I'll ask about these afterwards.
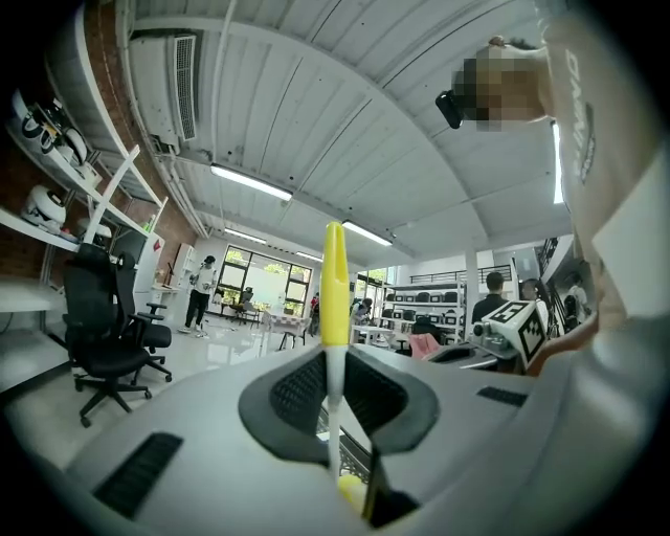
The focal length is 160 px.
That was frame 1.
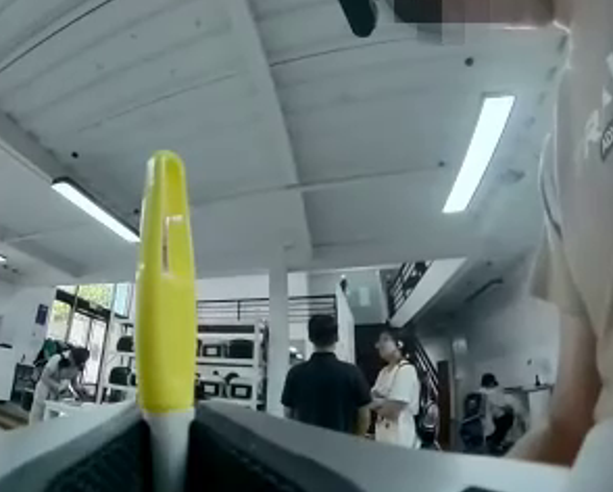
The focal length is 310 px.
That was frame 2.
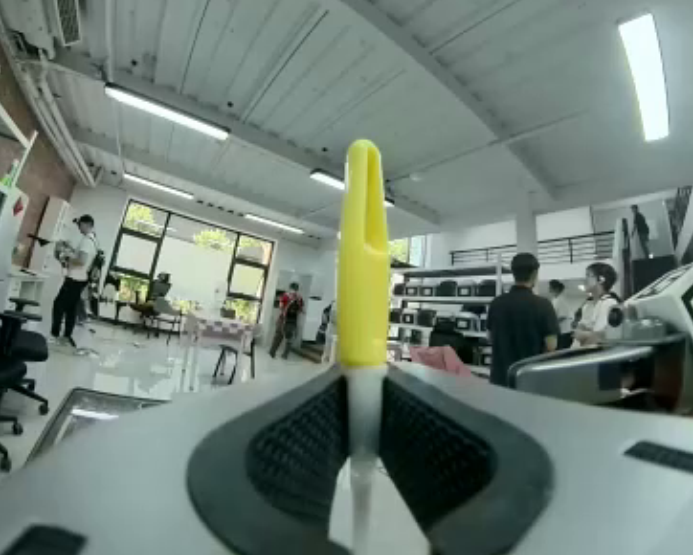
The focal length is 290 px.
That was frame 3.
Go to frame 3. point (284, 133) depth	2.9 m
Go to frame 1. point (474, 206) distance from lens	1.9 m
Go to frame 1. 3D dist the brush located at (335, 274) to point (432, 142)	2.1 m
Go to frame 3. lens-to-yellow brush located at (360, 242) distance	0.1 m
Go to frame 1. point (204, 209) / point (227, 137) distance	2.5 m
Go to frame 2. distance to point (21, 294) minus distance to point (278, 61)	2.0 m
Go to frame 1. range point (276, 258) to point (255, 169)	3.2 m
